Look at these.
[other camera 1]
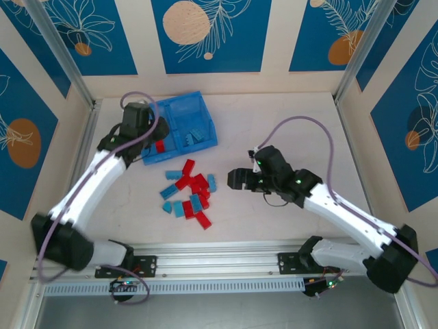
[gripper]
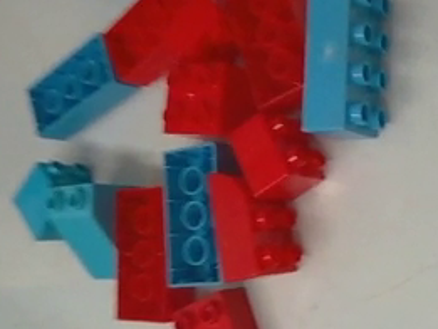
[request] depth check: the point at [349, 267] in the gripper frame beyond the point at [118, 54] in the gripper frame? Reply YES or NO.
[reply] NO
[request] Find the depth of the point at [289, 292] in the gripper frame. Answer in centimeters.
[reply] about 30 cm
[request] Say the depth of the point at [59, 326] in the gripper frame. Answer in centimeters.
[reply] about 39 cm
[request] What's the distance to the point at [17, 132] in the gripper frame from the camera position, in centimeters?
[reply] about 43 cm
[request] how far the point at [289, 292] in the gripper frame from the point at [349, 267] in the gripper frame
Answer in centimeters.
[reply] about 3 cm
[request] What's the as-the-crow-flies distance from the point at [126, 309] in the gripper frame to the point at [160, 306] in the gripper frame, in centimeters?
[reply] about 2 cm
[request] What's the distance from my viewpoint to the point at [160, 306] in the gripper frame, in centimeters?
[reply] about 32 cm
